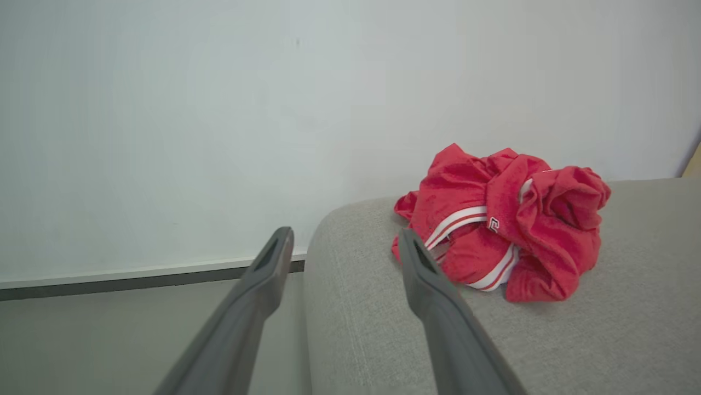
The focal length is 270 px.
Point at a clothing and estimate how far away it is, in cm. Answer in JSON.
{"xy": [509, 231], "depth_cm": 24.5}
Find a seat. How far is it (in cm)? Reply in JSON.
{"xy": [383, 339], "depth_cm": 24.5}
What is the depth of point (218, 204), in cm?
67.1
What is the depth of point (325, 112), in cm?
61.3
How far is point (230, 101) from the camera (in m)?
0.56
